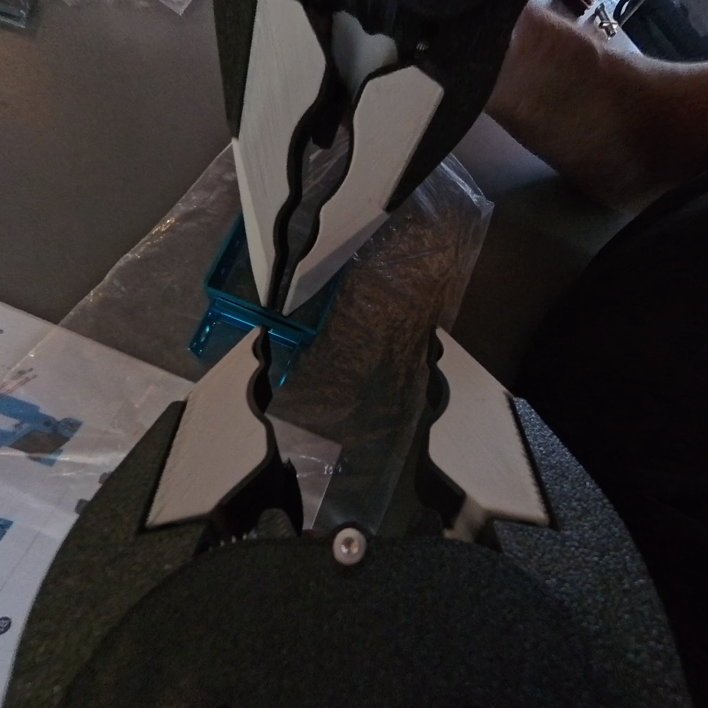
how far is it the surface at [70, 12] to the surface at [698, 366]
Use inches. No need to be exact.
Roughly 15in in a straight line.
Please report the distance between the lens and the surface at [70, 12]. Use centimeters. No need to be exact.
Around 17cm.
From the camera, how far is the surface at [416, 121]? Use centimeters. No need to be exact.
It's 10cm away.
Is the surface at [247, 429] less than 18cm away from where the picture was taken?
yes
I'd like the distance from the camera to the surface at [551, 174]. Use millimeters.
Looks like 275mm.
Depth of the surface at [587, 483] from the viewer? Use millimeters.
The camera is 66mm from the surface at [587, 483].
